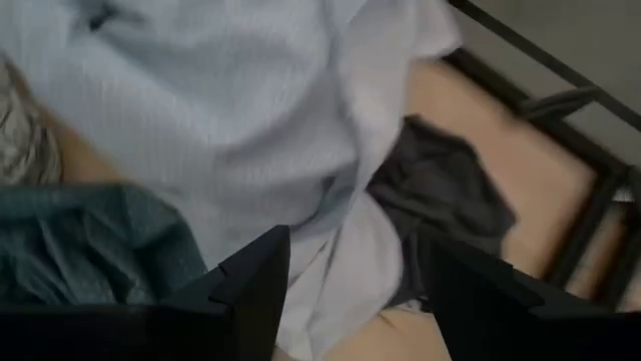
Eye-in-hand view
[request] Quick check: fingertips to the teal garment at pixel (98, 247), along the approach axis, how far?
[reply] 14.0 centimeters
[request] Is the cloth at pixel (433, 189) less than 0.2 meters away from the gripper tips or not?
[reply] no
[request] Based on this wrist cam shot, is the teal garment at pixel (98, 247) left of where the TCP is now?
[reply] yes
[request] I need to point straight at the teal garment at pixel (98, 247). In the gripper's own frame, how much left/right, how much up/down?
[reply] left by 20.3 centimeters, then down by 9.2 centimeters
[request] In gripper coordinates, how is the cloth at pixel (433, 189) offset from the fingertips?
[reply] right by 10.6 centimeters, then down by 7.5 centimeters, then forward by 22.9 centimeters
